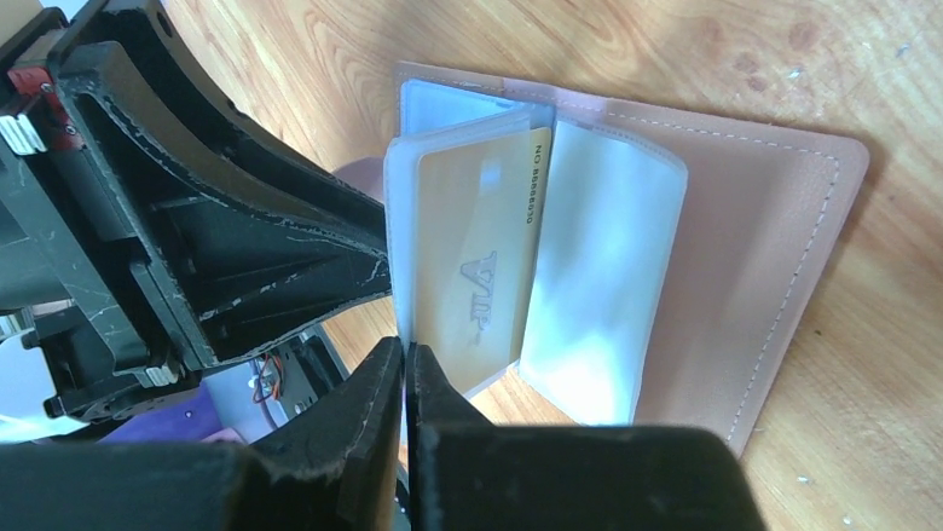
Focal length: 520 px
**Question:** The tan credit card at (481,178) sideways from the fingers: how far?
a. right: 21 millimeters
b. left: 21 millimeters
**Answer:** a. right: 21 millimeters

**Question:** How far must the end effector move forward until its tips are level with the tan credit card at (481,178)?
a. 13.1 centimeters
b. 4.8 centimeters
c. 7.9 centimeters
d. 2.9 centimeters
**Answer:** d. 2.9 centimeters

